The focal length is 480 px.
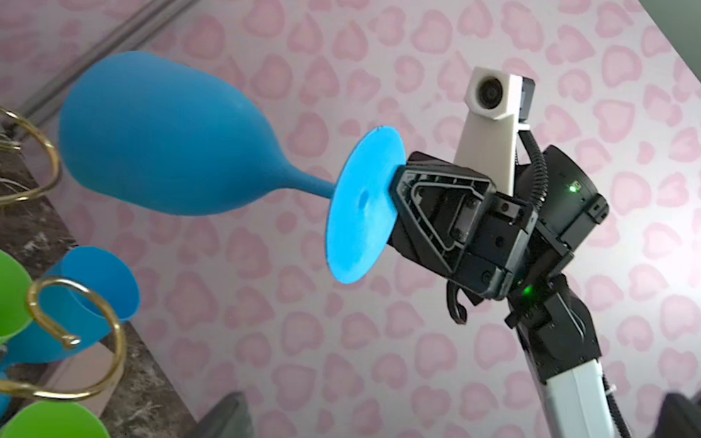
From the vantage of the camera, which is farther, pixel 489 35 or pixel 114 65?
pixel 489 35

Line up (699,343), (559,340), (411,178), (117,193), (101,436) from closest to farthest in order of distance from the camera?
(411,178) < (117,193) < (559,340) < (101,436) < (699,343)

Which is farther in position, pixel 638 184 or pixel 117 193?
pixel 638 184

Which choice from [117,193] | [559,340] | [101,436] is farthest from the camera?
[101,436]

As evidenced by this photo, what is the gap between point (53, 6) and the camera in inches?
28.23

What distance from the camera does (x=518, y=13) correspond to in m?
0.73

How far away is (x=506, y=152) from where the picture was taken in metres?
0.32

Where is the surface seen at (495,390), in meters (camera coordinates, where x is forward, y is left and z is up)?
(0.799, -0.243, -0.262)

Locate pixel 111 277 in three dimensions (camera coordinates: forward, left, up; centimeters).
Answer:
(58.1, 24.2, -5.1)

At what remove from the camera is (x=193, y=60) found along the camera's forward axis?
843 millimetres

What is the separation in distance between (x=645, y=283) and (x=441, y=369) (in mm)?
364

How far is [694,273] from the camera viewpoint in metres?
0.71

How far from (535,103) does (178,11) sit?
1.989 ft

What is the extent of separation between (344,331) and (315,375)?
0.08m

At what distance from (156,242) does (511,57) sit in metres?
0.66

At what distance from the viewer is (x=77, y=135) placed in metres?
0.28

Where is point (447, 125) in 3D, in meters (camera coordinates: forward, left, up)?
(0.776, -0.164, 0.148)

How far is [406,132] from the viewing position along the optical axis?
79.0 centimetres

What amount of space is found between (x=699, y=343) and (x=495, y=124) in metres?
0.66

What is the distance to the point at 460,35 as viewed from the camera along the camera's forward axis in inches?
29.79

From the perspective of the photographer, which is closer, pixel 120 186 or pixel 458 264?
pixel 120 186

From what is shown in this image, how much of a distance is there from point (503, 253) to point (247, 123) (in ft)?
0.56

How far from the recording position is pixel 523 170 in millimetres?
360
